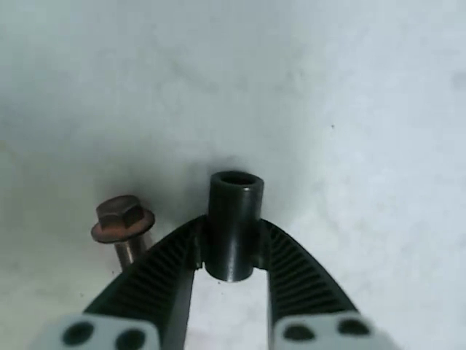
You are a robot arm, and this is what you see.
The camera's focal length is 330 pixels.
If the copper bolt at [123, 222] were nudged toward the picture's centre line, which way would it travel, left or right?
a) left
b) right
Answer: b) right
If the copper bolt at [123, 222] and the black sleeve at [233, 222] swapped places, would the copper bolt at [123, 222] end up farther right in the picture?
a) yes
b) no
Answer: a) yes
